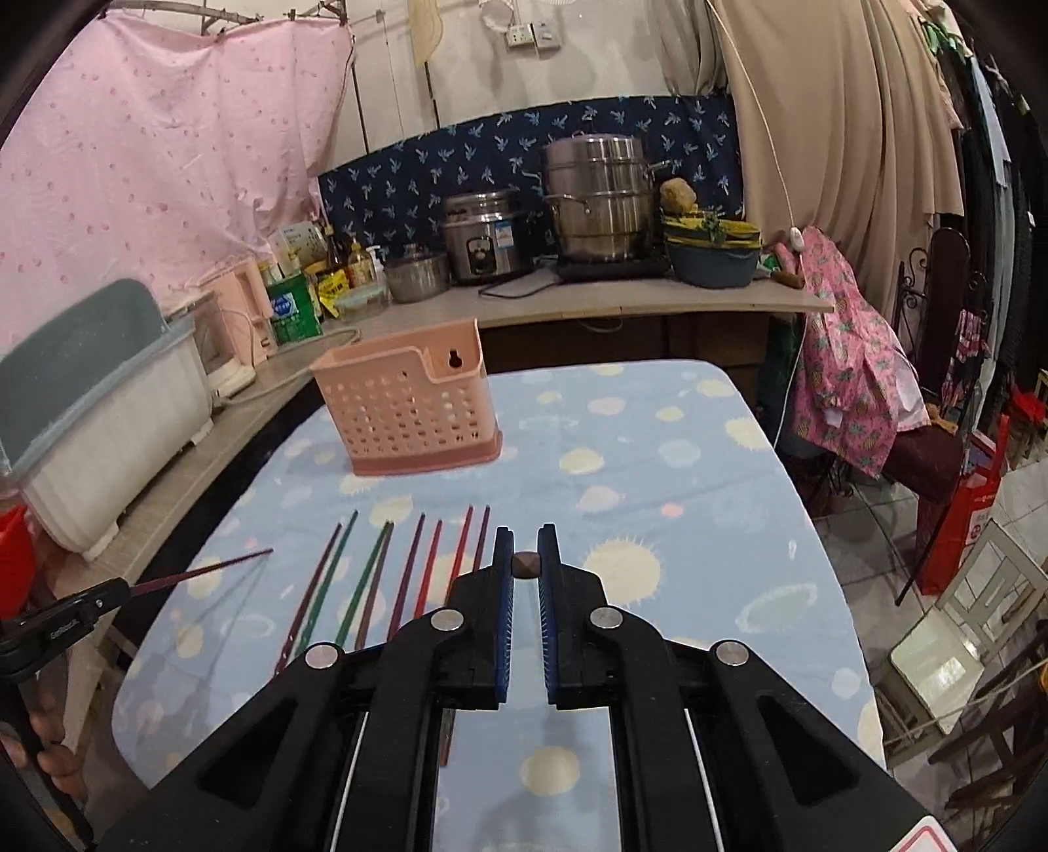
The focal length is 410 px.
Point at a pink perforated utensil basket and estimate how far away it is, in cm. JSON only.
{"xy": [409, 398], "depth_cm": 40.8}
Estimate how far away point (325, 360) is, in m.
0.421
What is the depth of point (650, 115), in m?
0.913
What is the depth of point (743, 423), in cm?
42.5
